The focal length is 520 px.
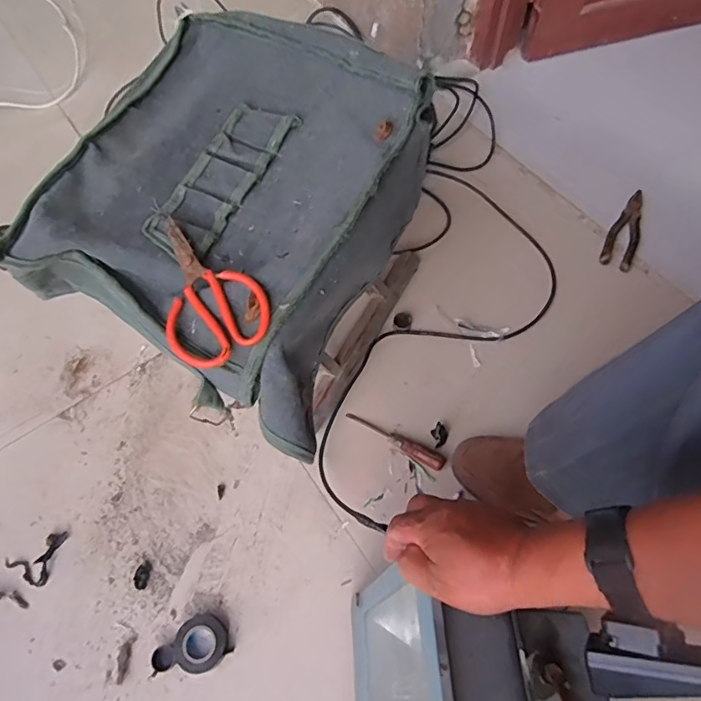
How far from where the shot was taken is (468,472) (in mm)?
665

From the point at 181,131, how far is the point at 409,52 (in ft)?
2.160

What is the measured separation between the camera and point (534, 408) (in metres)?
0.725

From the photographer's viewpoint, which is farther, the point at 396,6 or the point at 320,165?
the point at 396,6

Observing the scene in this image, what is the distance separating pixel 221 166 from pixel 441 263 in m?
0.407

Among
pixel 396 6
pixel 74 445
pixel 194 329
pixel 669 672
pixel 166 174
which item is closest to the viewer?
pixel 669 672

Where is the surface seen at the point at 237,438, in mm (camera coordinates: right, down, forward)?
(-156, 122, 719)

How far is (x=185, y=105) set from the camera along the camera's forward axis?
22.65 inches

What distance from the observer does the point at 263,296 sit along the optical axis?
1.517 ft

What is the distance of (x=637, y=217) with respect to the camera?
851mm

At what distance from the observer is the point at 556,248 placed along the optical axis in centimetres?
83.5

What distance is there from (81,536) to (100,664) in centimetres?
15.0

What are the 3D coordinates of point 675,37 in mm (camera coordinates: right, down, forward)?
(690, -665, 1102)

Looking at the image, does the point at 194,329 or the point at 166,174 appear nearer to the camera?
the point at 194,329

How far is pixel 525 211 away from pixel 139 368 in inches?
25.81

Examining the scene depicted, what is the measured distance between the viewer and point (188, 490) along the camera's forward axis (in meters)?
0.690

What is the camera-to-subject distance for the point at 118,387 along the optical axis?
0.753m

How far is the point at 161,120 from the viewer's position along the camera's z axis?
0.558 metres

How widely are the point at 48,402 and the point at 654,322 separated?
0.901 meters

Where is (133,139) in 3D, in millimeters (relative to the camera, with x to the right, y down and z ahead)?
(-227, -221, 544)

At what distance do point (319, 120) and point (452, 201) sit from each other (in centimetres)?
36.5

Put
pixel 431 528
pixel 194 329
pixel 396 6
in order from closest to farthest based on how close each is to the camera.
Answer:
1. pixel 431 528
2. pixel 194 329
3. pixel 396 6

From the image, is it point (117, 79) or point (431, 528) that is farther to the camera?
point (117, 79)
